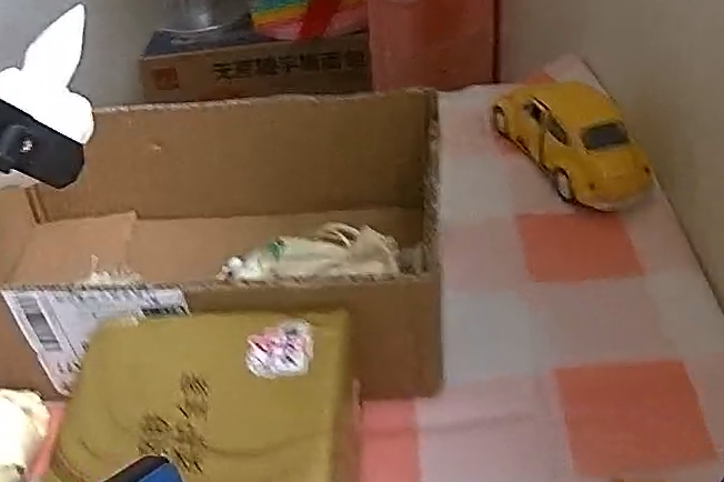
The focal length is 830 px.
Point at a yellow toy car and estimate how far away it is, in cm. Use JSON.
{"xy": [576, 136], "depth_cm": 41.9}
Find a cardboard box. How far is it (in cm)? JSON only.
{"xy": [249, 66], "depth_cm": 107.5}
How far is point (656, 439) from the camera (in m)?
0.31
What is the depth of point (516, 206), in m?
0.43
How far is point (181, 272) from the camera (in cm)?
38.7
